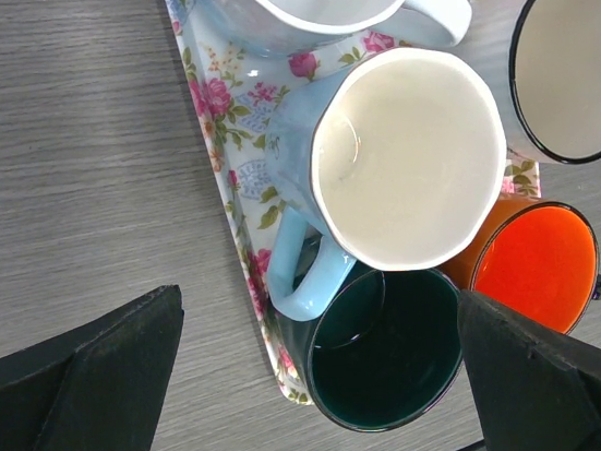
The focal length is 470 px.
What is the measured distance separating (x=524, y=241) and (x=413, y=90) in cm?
13.3

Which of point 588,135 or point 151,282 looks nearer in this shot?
point 588,135

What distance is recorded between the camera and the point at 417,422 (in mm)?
352

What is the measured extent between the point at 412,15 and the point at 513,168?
0.17 meters

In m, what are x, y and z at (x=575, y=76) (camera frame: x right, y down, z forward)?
(0.140, -0.076, 0.233)

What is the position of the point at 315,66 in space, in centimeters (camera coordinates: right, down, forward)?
(0.9, -9.0, 27.1)

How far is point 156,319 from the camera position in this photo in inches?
5.07

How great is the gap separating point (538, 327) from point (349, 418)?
145mm

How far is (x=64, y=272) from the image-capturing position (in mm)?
253

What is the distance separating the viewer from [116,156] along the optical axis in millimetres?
250

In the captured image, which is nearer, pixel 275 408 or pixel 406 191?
pixel 406 191

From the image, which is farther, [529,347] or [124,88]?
[124,88]

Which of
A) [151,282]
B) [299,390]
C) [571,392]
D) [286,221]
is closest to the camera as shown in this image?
[571,392]

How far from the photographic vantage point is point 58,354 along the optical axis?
92 millimetres

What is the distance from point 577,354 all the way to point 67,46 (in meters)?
0.25

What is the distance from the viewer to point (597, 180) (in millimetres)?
360

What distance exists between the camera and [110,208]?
0.834 ft

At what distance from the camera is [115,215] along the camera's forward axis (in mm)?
256

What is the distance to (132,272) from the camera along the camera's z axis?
26.4cm

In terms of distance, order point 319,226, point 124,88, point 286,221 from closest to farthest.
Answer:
point 319,226, point 286,221, point 124,88

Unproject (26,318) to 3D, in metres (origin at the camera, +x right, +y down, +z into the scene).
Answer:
(-0.143, 0.049, 0.252)

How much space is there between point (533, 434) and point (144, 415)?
0.09 meters

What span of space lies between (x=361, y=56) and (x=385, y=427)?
0.21m
